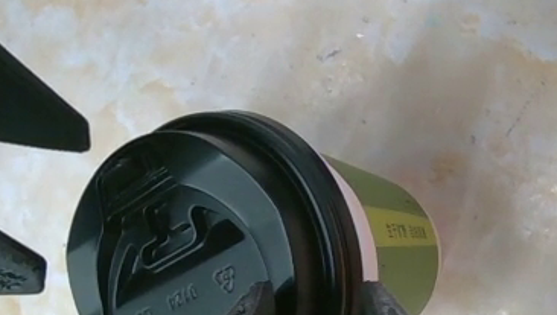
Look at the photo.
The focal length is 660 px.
camera to pixel column 422, row 111 distance pls
268 mm
Range to pixel column 93, row 160?
361 mm
Answer this for the image: pixel column 11, row 264 closer to the camera than pixel column 405, row 37? True or false?
true
How much greater is the camera distance to pixel column 440, row 85 than to pixel column 90, row 300?
80 mm
